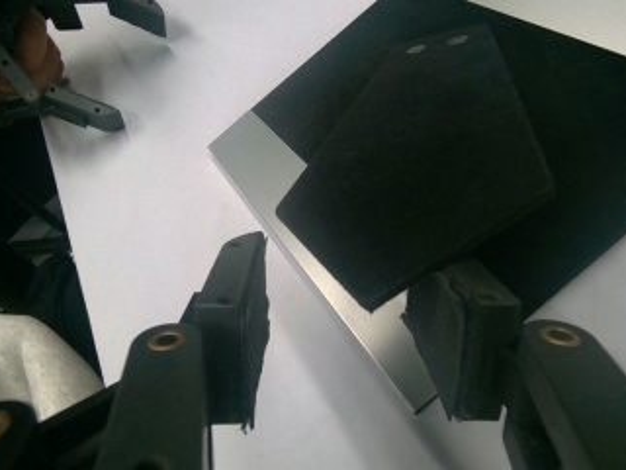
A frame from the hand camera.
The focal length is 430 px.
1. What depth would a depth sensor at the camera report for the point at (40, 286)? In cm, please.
Depth: 37.6 centimeters.
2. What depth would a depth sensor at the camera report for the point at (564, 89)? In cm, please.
Depth: 15.6 centimeters.
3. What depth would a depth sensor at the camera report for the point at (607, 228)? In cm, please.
Depth: 12.8 centimeters.
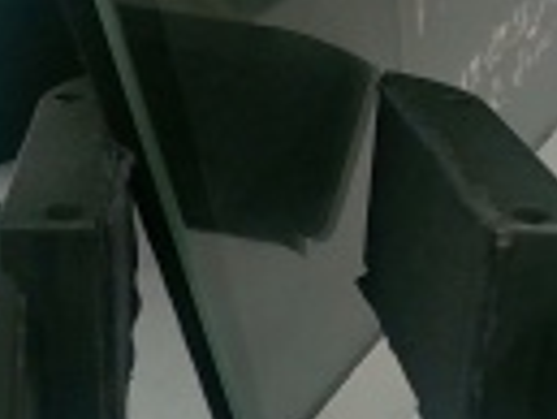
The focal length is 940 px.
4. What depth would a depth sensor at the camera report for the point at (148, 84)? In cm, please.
Depth: 8.1 centimeters.
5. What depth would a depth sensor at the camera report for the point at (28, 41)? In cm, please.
Depth: 16.8 centimeters.
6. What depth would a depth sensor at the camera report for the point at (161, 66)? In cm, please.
Depth: 8.1 centimeters.
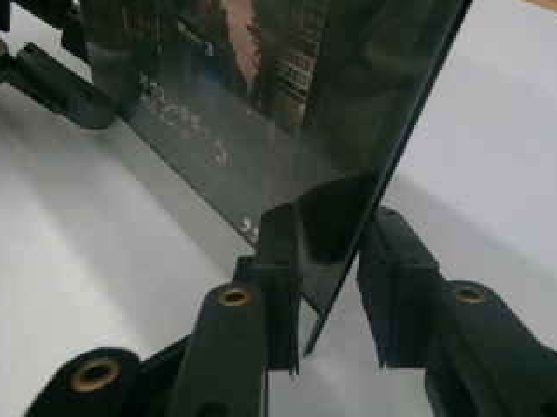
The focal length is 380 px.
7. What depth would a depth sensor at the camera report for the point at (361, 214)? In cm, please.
Depth: 7.8 centimeters.
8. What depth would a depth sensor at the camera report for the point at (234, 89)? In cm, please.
Depth: 9.5 centimeters.
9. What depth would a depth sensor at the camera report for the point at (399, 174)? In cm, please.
Depth: 19.2 centimeters.
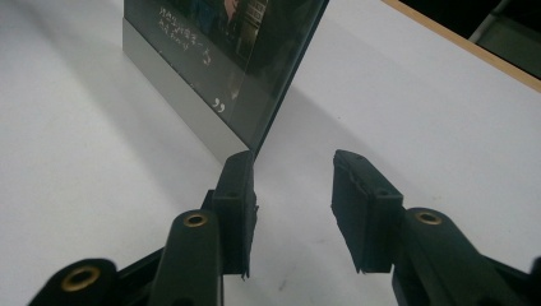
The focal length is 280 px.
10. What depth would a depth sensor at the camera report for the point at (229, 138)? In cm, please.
Depth: 16.6 centimeters.
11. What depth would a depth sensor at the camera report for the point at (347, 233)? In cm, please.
Depth: 8.5 centimeters.
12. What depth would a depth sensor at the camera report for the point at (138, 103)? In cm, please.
Depth: 19.7 centimeters.
